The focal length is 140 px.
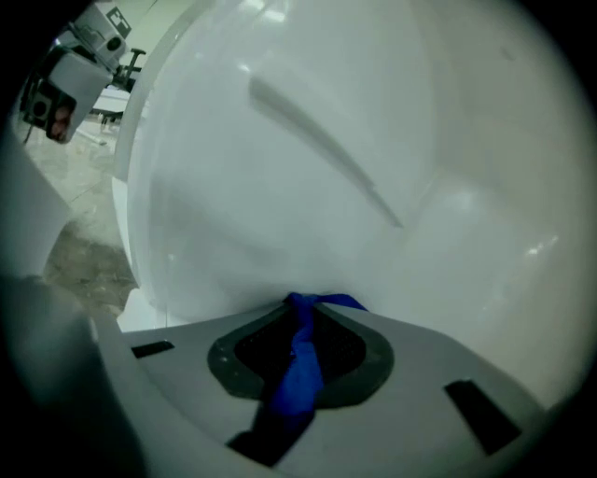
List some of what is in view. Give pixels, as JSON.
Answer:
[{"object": "cloth", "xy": [304, 358]}, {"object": "white inner wall", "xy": [373, 167]}]

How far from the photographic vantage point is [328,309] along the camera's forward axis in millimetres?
95
